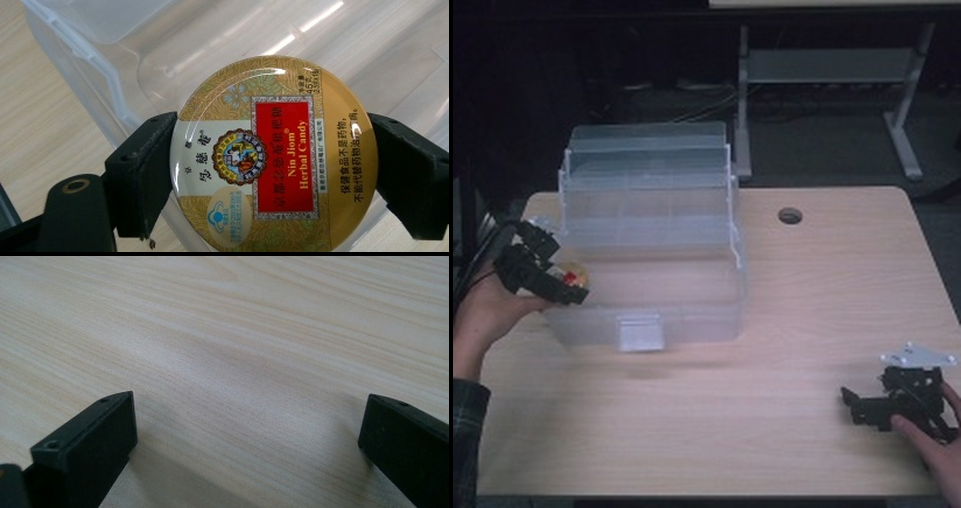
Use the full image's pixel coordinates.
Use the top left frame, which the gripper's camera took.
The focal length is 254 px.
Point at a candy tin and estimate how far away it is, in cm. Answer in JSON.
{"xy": [274, 153], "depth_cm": 8.0}
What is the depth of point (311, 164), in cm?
8.0
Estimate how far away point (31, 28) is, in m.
0.234
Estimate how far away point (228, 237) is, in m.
0.077
